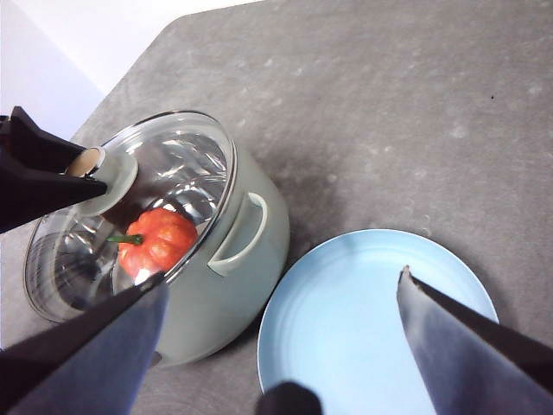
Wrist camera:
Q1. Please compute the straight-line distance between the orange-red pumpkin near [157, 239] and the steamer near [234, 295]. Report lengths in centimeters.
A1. It's about 9.7 cm.

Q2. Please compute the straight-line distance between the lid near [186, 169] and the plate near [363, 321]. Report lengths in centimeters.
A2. It's about 25.9 cm.

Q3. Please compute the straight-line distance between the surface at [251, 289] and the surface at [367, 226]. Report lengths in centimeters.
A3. It's about 14.0 cm.

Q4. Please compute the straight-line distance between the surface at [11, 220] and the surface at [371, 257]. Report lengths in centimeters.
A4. It's about 30.0 cm.

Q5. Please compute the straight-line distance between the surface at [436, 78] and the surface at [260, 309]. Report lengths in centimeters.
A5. It's about 34.7 cm.

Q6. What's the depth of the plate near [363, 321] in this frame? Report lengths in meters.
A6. I'd say 0.353 m.

